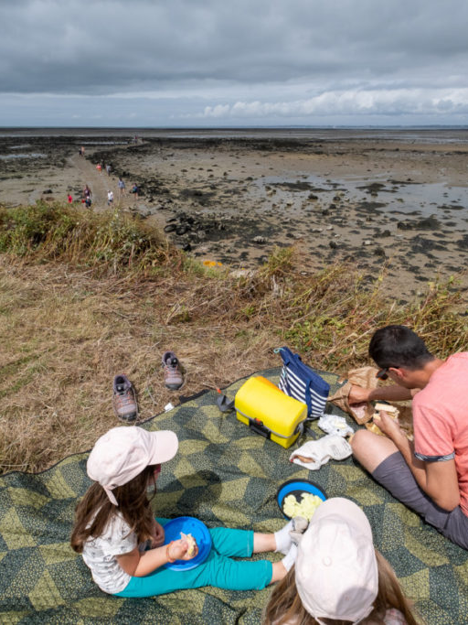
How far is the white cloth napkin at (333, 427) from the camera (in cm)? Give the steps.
Edge pixels: (317, 423), (354, 431)
Physical span ≈ 35.7 cm
Span in pixels = √((354 - 317)² + (431 - 423)²) = 38 px
Focal length ≈ 410 px
Depth = focal length · physical span / span in pixels = 410 · 35.7 / 38 = 385.2 cm
